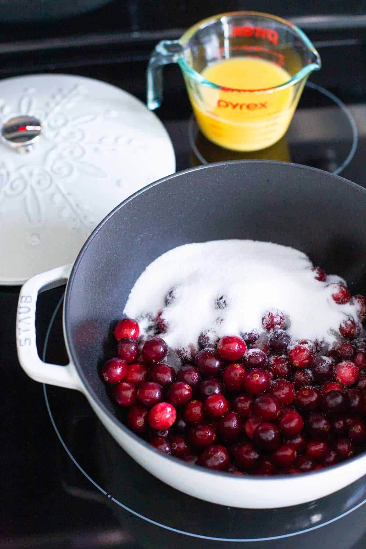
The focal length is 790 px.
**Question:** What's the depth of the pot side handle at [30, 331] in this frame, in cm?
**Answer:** That's 51.3 centimetres.

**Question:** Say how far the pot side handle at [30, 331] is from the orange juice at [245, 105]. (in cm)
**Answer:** Somewhere around 27.4 centimetres.

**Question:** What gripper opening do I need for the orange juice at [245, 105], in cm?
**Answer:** Roughly 8.7 centimetres.

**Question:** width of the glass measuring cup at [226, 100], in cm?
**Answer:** 12.3 centimetres or so.

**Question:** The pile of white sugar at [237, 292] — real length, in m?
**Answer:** close to 0.174 metres

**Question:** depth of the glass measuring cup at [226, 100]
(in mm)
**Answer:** It's about 659 millimetres away.

